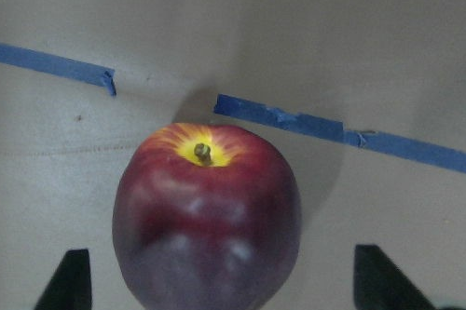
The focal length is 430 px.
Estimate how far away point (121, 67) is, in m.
0.206
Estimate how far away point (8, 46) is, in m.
0.211
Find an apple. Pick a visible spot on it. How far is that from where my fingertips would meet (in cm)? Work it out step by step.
Where the fingertips would meet: pixel (219, 256), depth ≈ 16.0 cm
Apple: pixel (207, 216), depth ≈ 15.1 cm
Forward = object depth − fingertip depth = 15.1 − 16.0 = -0.9 cm
Right of the fingertips ≈ -0.5 cm
Down from the fingertips ≈ -1.7 cm
Straight-line distance = √(forward² + right² + down²) = √((-0.9)² + (-0.5)² + (-1.7)²) = 2.0 cm
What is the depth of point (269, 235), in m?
0.154
